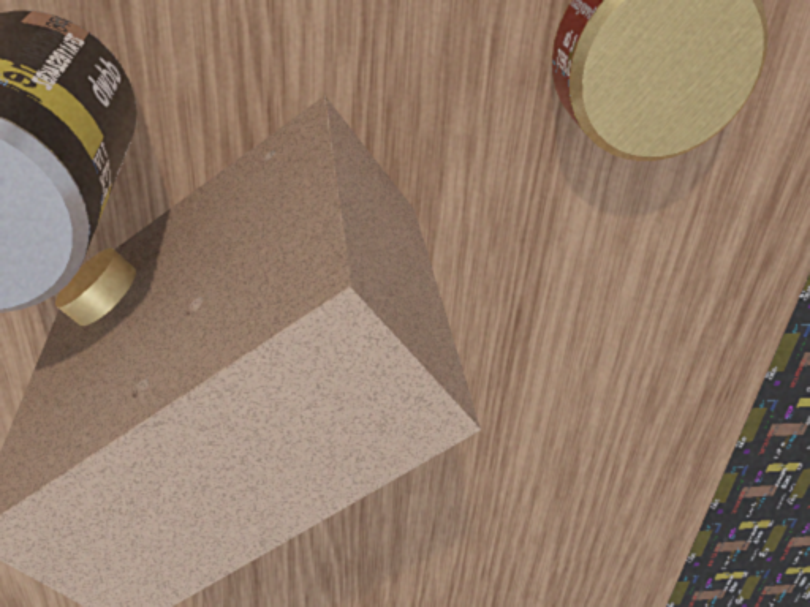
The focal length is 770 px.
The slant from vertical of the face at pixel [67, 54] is 0°.
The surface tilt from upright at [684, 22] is 90°.
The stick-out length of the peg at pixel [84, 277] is 1.2 cm.
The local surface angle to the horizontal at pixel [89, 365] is 90°.
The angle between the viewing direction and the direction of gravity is 36°.
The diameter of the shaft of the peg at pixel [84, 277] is 3.3 cm.
